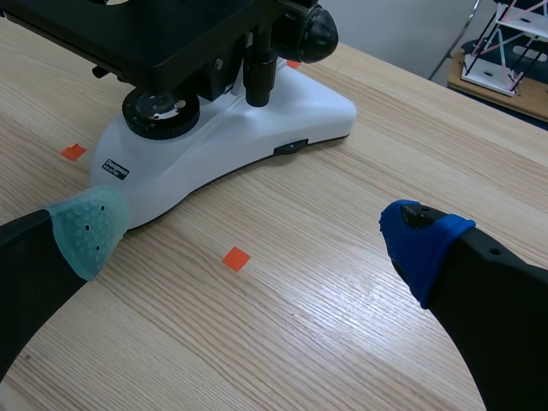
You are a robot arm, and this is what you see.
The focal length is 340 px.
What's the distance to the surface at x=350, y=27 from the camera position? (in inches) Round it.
Approximately 48in
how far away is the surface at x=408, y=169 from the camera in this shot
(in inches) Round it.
Approximately 15in
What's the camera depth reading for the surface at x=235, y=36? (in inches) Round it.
Approximately 8in
